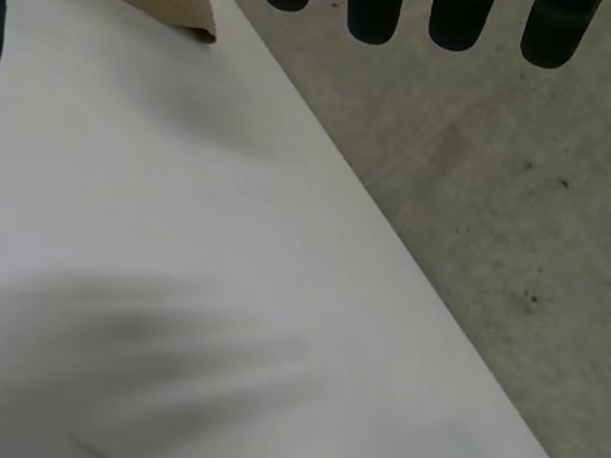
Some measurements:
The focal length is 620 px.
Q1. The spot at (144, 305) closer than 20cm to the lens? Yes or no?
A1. No.

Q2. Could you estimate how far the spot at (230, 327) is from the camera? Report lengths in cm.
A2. 31.1cm.

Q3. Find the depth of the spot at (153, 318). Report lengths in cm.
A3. 27.2cm.

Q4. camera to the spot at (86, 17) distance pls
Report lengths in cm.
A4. 42.2cm.

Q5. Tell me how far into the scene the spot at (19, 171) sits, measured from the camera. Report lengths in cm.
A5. 26.5cm.

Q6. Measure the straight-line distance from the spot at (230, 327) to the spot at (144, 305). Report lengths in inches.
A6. 2.2in.

